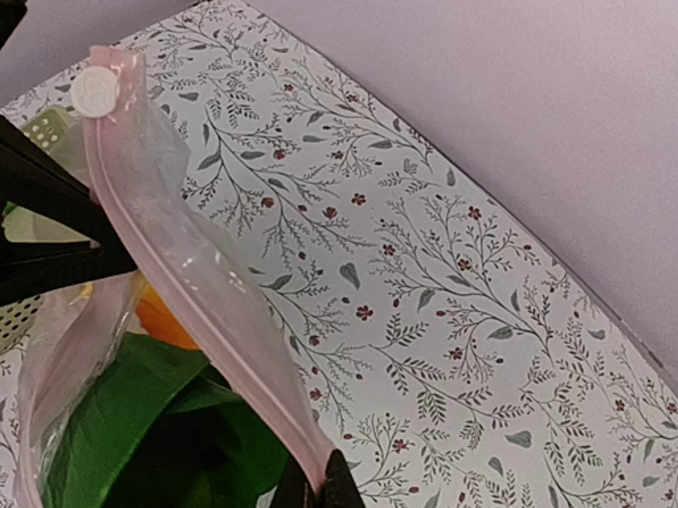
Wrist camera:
the spot at column 433, row 363 depth from viewpoint: 45 cm
the spot at column 270, row 177 vs the spot at column 311, row 390 nearer: The spot at column 311, row 390
distant one of the spot at column 130, row 17, the spot at column 617, row 355: The spot at column 130, row 17
distance the spot at column 617, row 355 to the spot at column 415, row 365: 26 cm
camera depth of the spot at column 391, row 435: 41 cm
distance between the spot at column 311, row 390 and the spot at column 130, row 17: 72 cm
camera depth of the spot at column 415, row 365: 45 cm
